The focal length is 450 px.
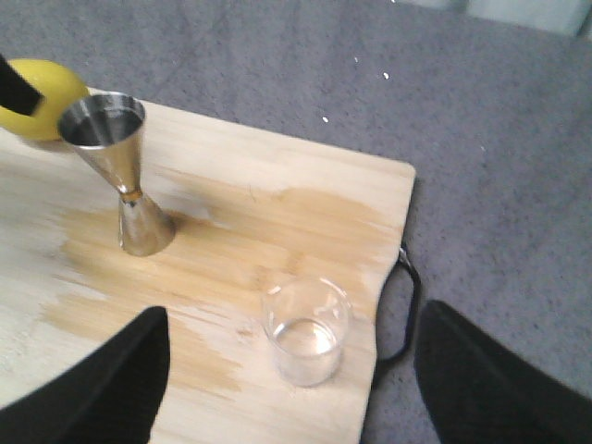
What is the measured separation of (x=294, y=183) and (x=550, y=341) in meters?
0.218

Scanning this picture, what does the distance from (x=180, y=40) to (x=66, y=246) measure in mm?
293

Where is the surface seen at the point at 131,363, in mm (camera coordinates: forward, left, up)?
(86, 32, -28)

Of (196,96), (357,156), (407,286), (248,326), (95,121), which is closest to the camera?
(95,121)

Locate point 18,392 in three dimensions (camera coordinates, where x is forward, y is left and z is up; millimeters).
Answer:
(269, 165, -106)

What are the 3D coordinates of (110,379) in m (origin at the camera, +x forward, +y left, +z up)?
(0.080, 0.033, -0.029)

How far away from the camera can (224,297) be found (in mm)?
309

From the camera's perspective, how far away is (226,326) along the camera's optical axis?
11.66 inches

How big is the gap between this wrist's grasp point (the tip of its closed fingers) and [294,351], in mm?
179

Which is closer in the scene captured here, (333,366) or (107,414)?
(107,414)

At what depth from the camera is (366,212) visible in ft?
1.172

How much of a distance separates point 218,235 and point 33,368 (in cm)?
14.2

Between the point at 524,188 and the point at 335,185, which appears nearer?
the point at 335,185

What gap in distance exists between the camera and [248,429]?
26.0cm

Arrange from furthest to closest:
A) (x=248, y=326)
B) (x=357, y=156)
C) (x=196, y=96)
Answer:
(x=196, y=96) > (x=357, y=156) > (x=248, y=326)

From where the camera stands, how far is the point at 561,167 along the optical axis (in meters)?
0.416

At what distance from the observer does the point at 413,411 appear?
28.4cm

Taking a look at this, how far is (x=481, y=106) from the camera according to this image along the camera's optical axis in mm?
464

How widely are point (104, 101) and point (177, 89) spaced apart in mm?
216

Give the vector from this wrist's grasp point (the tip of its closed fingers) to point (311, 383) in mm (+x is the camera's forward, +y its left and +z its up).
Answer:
(158, -6, -72)

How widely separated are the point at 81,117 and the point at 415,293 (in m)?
0.243

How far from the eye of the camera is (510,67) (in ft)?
1.663

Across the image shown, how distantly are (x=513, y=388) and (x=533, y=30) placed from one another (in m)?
0.597

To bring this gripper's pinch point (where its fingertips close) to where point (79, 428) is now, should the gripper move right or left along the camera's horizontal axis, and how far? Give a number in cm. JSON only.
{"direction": "left", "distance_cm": 3.3}

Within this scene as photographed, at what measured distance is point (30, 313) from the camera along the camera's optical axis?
0.298 meters

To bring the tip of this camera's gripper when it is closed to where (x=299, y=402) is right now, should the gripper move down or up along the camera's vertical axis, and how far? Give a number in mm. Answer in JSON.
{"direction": "down", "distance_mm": 81}

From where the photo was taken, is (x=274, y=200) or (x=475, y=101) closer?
(x=274, y=200)
